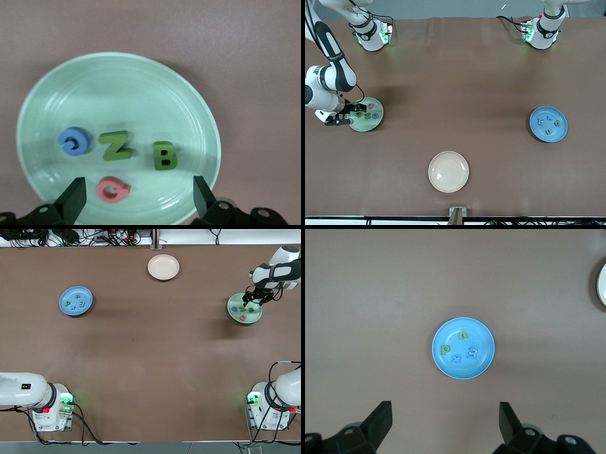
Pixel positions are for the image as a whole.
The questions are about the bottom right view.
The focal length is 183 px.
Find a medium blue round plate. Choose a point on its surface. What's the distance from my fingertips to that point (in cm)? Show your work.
Where the fingertips would meet: at (445, 412), depth ~ 16.4 cm
Medium blue round plate: at (486, 362), depth ~ 59.4 cm
Forward = object depth - fingertip depth = 59.4 - 16.4 = 43.0 cm
Right of the fingertips ~ 10.6 cm
Down from the fingertips ~ 0.1 cm
Total distance = sqrt(forward**2 + right**2 + down**2) = sqrt(43.0**2 + 10.6**2 + 0.1**2) = 44.3 cm
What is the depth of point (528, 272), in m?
0.59
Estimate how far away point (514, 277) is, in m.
0.59
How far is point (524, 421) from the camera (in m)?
0.65
